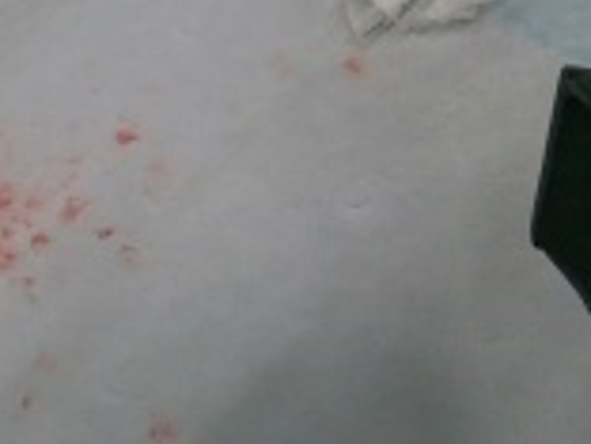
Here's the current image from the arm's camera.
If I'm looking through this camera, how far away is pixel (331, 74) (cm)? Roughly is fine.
approx. 16 centimetres
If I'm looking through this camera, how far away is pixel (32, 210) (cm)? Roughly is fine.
approx. 15 centimetres
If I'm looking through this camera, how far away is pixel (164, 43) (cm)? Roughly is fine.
approx. 17 centimetres
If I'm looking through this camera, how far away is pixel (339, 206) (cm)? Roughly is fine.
approx. 14 centimetres
